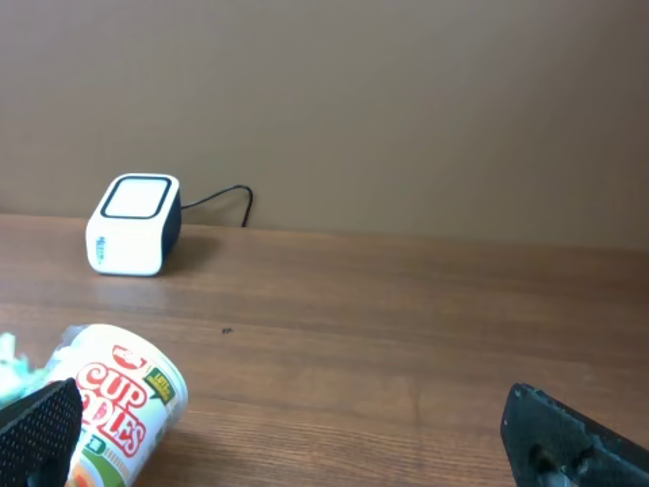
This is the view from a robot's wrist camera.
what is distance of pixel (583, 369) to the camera The camera is separated from pixel (583, 369) by 399 mm.
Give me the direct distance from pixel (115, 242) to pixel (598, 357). A straight line from pixel (115, 242) to pixel (598, 357) would be 500 mm long.
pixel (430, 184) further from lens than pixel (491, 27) Yep.
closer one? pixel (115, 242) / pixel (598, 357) Looking at pixel (115, 242) and pixel (598, 357), what sits nearer the lens is pixel (598, 357).
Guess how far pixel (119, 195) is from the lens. The z-distance from the camera to pixel (119, 195) is 516 mm.
